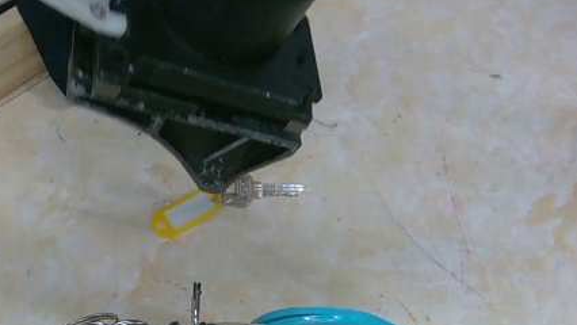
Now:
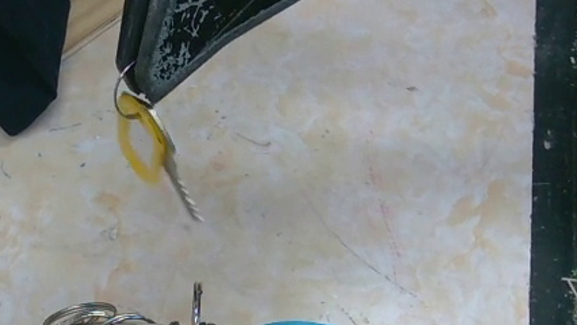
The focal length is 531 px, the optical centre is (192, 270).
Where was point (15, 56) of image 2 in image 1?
hidden
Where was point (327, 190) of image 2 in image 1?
[394, 177]
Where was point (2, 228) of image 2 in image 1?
[53, 191]
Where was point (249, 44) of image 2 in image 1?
[322, 19]
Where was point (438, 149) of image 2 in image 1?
[520, 143]
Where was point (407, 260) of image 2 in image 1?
[476, 258]
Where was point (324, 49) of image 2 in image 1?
[402, 29]
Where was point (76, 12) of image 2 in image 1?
out of view
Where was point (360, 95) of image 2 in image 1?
[439, 80]
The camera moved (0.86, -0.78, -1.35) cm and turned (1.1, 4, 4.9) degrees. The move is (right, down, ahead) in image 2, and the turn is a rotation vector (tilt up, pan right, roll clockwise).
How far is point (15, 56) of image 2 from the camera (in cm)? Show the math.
Same point in image 1: hidden, so can't triangulate
Estimated depth ≈ 36.3 cm
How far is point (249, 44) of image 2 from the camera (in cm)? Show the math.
Same point in image 1: (322, 19)
Lens distortion: small
With the camera's turn undone = (322, 19) rotated by (-1.1, -4, -4.9) degrees = (262, 26)
Shift in y = 26 − 44 = -18 px
Pixels from centre = 26 − 270 = -244 px
Depth = (focal length × move down − pixels from centre × move ahead) ÷ shift = (531 × (-0.78) − (-244) × (-1.35)) ÷ (-18) = (-414.18 − 329.4) ÷ (-18) = -743.58 ÷ (-18) = 41.3 cm
